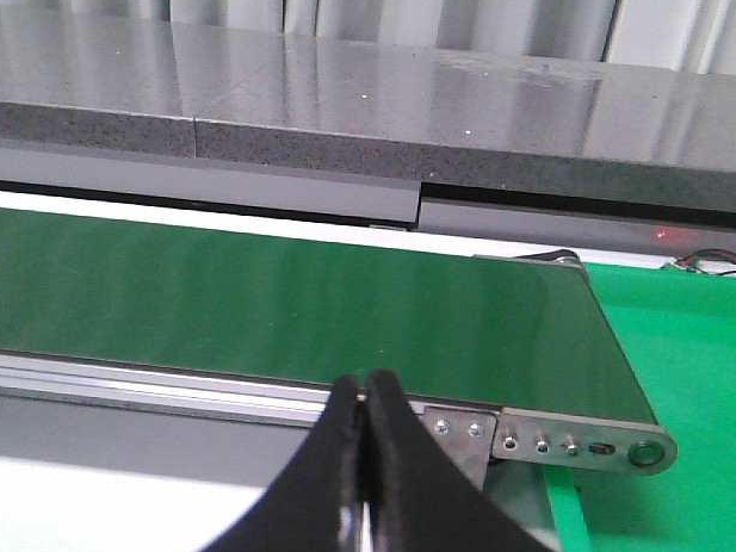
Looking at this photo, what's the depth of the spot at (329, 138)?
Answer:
54.8 cm
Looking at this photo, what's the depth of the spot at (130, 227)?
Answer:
40.1 cm
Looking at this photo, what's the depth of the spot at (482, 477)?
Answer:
29.2 cm
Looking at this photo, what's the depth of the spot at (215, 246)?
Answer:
38.8 cm
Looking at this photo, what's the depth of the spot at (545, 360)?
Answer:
31.0 cm
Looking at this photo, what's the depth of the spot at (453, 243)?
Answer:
58.4 cm
